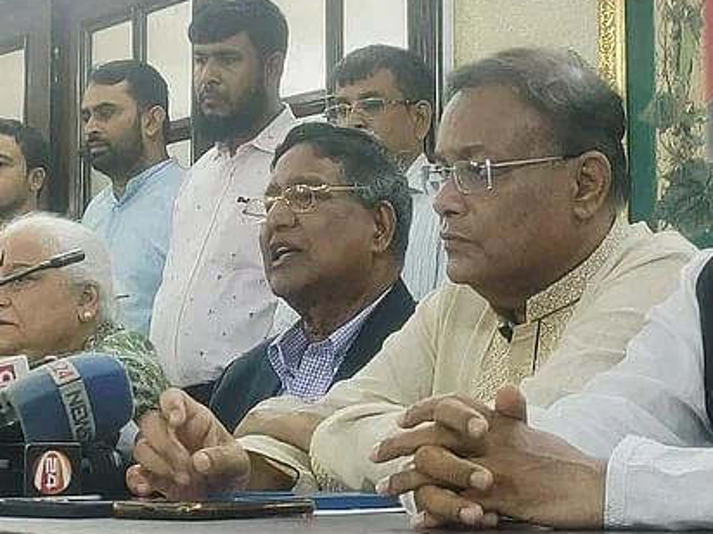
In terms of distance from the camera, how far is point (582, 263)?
2.43 meters

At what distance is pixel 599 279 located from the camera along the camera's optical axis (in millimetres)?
2379

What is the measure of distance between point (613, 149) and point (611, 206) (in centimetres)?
9

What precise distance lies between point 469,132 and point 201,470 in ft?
2.48

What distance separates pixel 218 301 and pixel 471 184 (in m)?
1.57

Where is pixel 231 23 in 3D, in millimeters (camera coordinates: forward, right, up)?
(4082, -315, 613)

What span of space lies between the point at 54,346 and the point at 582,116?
1.31 m

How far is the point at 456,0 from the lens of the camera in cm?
384

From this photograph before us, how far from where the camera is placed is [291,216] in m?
3.05

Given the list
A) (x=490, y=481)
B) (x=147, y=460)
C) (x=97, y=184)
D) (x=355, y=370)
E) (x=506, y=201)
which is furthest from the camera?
(x=97, y=184)

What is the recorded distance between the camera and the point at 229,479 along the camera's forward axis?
198cm

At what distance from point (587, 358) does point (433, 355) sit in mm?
515

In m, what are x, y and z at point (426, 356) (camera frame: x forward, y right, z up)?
(2.61, 0.11, -0.14)

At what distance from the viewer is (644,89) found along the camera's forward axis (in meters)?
3.22

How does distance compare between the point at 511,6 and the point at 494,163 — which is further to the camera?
the point at 511,6

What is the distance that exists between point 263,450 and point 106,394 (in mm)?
293

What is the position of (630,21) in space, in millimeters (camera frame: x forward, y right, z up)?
(3278, 559, 501)

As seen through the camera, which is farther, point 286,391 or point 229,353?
point 229,353

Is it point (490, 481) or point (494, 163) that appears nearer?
point (490, 481)

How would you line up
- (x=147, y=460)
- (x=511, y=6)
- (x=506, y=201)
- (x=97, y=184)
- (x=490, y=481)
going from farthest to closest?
(x=97, y=184), (x=511, y=6), (x=506, y=201), (x=147, y=460), (x=490, y=481)

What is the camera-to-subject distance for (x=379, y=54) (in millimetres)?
3670

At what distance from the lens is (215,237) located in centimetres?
398

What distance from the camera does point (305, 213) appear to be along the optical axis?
306 centimetres
